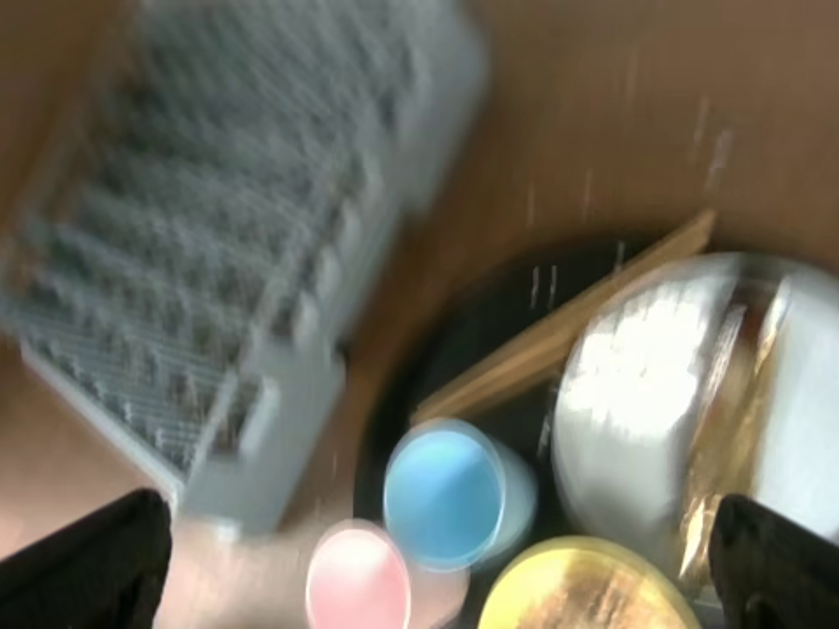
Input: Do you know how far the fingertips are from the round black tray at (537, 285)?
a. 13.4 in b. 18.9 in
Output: a
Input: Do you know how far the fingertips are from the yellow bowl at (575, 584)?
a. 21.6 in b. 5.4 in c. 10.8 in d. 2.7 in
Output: c
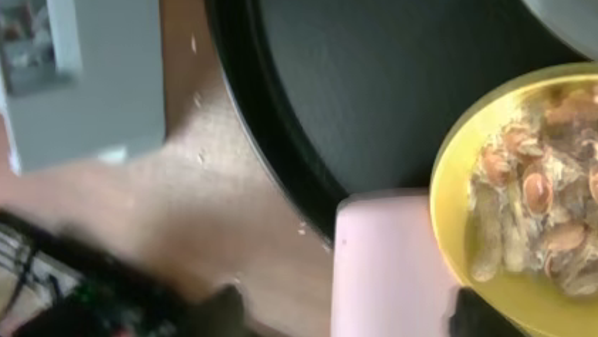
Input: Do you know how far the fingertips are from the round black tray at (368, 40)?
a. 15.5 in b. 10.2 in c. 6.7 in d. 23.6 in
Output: c
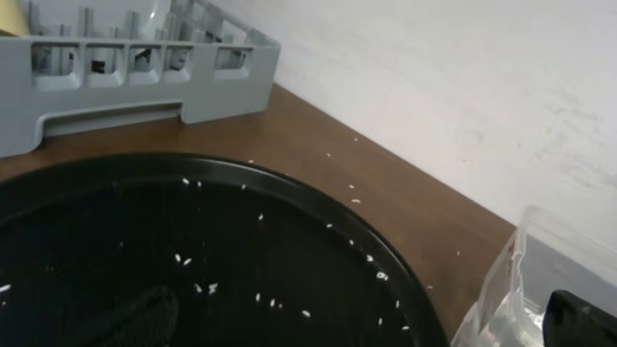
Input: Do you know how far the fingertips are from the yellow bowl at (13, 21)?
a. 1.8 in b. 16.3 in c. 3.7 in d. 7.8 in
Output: b
